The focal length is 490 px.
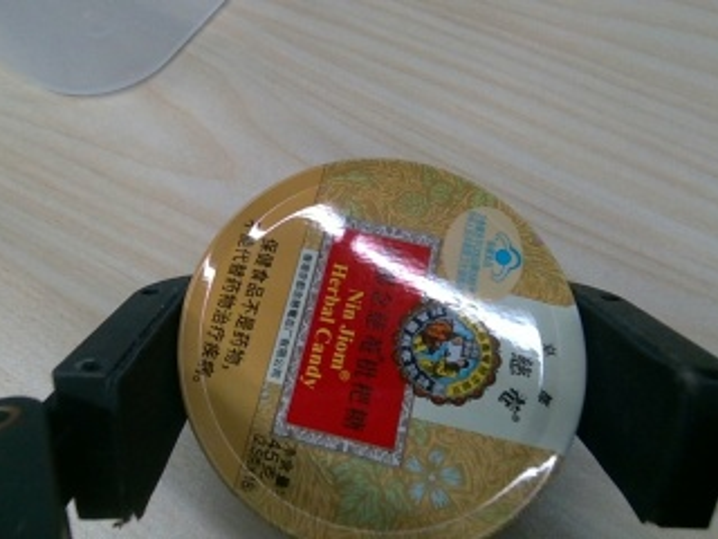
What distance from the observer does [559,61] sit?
153 millimetres

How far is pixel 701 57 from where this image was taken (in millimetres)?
156

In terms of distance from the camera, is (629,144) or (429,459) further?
(629,144)

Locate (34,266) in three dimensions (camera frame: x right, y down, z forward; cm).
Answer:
(-8.4, -0.1, 12.0)

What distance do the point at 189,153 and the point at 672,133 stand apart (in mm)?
137

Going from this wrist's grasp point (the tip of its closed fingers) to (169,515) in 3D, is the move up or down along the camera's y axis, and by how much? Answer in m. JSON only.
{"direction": "down", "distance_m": 0.047}

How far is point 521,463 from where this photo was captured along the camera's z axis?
0.222 feet

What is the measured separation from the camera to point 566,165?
139mm

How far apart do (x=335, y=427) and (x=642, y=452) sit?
0.144 ft

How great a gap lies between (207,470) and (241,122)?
0.306 ft

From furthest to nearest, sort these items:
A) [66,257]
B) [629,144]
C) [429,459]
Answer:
[629,144] > [66,257] > [429,459]

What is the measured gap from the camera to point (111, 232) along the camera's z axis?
12.5cm

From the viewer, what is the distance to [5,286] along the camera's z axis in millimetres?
118

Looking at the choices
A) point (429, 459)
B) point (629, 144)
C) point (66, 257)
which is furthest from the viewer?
point (629, 144)

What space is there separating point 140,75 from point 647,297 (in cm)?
15.4

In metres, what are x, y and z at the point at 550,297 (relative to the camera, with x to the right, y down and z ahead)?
(0.029, 0.004, 0.077)

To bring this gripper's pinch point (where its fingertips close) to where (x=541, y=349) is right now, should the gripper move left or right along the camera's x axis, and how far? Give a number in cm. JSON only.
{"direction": "right", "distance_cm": 2.6}

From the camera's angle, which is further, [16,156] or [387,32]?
[387,32]

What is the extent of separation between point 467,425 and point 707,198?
0.368 ft

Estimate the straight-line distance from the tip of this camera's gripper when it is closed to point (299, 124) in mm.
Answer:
58

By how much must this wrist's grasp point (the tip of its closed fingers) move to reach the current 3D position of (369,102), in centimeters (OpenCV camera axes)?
(0.3, -5.5, 3.1)

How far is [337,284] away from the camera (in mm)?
73

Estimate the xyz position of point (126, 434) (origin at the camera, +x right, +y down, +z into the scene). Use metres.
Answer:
(-0.032, 0.022, 0.064)

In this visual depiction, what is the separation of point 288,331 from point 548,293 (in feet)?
0.132

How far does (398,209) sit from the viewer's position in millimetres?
77

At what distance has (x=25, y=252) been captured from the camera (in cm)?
12.1

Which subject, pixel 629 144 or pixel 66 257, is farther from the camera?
pixel 629 144
